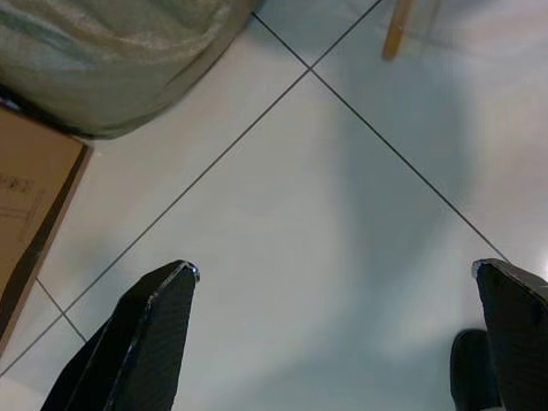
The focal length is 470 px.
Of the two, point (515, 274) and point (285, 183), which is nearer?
point (515, 274)

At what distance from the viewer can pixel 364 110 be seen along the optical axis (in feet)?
2.404

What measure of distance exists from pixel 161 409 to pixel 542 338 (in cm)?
7.1

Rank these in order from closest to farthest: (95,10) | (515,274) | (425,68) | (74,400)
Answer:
(74,400) → (515,274) → (95,10) → (425,68)

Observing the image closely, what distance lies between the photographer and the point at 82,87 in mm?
637

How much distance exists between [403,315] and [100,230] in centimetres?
52.4

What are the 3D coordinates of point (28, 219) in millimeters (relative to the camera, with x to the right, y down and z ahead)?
(-389, 23, 762)

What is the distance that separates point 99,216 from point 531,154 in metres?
0.701

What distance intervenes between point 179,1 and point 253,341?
0.488 meters

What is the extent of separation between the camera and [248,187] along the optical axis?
76.1 centimetres

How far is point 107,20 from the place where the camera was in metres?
0.577

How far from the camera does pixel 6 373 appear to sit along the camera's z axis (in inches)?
32.78

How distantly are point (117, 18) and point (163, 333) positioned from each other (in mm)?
570

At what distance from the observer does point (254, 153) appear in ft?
2.507

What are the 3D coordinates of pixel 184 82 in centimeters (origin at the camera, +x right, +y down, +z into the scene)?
(-13.3, -18.3, 71.2)

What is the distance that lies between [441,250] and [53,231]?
25.20 inches

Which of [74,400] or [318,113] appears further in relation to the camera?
[318,113]

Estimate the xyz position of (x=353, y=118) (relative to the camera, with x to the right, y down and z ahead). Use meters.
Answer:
(0.123, -0.135, 0.733)

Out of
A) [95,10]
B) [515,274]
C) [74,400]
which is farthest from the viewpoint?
[95,10]

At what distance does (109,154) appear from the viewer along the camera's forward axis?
2.729ft

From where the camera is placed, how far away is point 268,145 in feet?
2.490

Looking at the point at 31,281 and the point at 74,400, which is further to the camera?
the point at 31,281

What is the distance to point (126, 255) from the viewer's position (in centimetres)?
80.6
